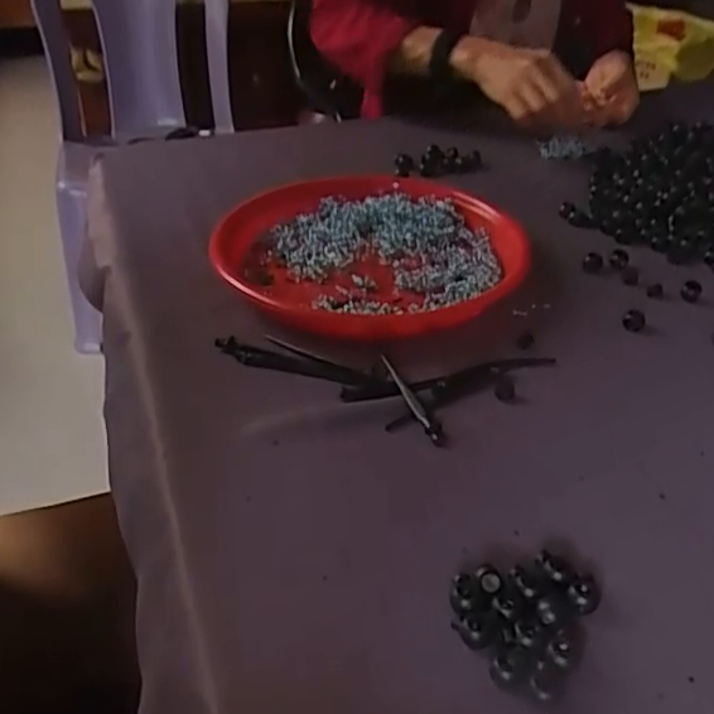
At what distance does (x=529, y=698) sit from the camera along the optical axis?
1.063ft

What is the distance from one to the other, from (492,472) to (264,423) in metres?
0.143

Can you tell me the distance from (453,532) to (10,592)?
1.751ft

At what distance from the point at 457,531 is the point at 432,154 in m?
0.555

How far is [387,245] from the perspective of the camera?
2.192 ft

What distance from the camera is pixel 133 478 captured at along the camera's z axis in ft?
1.544

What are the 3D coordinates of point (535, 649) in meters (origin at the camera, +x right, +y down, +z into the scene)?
(0.080, 0.130, 0.341)

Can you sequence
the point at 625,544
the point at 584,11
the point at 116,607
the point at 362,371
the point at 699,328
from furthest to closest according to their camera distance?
1. the point at 584,11
2. the point at 116,607
3. the point at 699,328
4. the point at 362,371
5. the point at 625,544

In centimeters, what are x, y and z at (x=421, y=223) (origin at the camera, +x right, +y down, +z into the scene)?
(5.9, -12.1, 69.2)

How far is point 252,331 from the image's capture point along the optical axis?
1.797 feet

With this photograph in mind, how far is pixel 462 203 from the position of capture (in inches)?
28.37

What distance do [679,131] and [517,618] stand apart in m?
0.733

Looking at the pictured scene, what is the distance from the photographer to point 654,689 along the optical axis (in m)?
0.332

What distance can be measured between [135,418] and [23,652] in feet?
1.334

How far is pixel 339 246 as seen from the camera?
66.2 centimetres

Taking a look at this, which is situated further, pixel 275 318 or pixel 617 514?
pixel 275 318

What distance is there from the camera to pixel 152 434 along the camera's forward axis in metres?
0.480

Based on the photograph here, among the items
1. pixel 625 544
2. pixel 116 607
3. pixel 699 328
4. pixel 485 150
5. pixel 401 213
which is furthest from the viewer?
pixel 485 150

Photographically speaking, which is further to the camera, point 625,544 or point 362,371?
point 362,371

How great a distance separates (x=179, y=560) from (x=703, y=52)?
1869 millimetres

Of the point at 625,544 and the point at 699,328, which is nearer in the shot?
the point at 625,544

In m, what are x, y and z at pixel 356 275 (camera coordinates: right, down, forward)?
(-0.001, -0.066, 0.618)

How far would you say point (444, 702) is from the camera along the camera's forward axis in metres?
0.326
